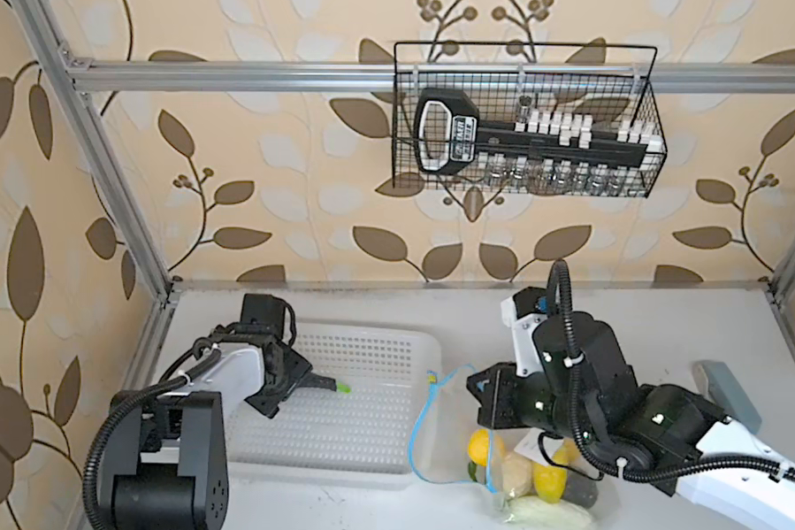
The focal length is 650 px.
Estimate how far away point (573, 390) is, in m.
0.57
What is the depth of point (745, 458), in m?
0.49
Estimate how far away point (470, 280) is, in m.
1.27
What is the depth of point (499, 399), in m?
0.66
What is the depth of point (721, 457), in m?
0.51
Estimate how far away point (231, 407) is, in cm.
67.5
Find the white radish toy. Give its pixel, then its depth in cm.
(566, 518), 89.2 cm
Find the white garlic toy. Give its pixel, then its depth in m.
(517, 478), 0.894 m
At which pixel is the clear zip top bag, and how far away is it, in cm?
(536, 483), 88.9 cm
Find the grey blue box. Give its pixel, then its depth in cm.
(717, 383), 102.4 cm
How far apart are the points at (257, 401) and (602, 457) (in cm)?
55.8
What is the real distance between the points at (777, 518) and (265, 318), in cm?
61.5
